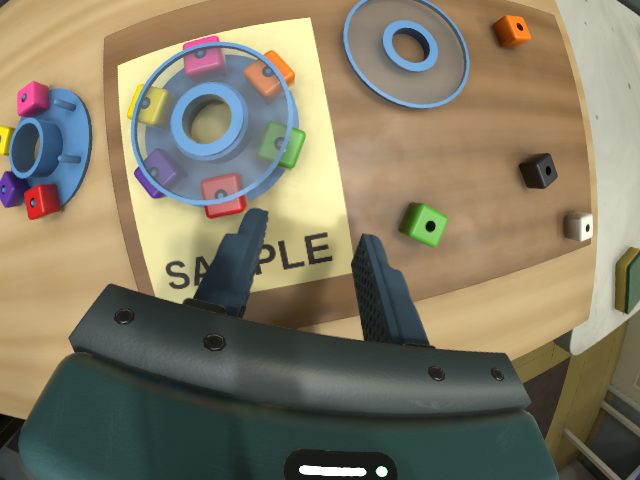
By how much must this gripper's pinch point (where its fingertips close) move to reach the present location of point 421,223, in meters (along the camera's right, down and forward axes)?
(0.070, -0.010, 0.034)

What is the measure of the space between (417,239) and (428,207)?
0.072 ft

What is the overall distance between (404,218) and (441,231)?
2.8 cm

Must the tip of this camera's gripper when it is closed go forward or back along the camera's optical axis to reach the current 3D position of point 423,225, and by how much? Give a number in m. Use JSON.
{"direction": "forward", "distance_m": 0.035}

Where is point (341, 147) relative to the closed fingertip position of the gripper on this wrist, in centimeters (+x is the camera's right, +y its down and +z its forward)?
(1.9, -6.2, 4.5)

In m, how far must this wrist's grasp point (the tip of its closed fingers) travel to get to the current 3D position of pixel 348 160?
0.074

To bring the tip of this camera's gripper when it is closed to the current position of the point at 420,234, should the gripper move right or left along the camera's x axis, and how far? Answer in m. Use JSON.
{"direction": "right", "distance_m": 0.069}

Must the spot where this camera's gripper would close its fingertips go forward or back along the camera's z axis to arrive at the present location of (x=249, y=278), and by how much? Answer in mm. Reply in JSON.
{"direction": "back", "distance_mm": 47}

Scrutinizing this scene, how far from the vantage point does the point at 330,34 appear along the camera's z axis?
0.182m

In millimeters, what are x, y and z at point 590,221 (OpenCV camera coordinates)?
(258, -18, 206)

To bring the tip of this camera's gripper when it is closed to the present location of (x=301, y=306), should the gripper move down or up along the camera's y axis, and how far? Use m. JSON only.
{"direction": "down", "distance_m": 0.049}

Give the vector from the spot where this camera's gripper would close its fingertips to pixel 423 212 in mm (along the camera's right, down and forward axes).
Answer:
(71, -17, 33)

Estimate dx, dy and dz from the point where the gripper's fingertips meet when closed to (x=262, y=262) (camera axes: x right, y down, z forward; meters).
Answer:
(-0.035, 0.016, 0.052)

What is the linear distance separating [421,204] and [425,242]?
0.082ft

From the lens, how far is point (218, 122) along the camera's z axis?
18.5cm

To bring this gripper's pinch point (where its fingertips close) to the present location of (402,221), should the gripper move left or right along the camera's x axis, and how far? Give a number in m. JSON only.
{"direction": "right", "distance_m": 0.062}

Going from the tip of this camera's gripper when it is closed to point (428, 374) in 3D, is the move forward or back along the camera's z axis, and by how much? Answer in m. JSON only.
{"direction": "back", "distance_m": 0.090}

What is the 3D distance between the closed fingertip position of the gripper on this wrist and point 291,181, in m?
0.061

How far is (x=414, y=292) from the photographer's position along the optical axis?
8.71 inches

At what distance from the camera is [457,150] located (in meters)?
0.206
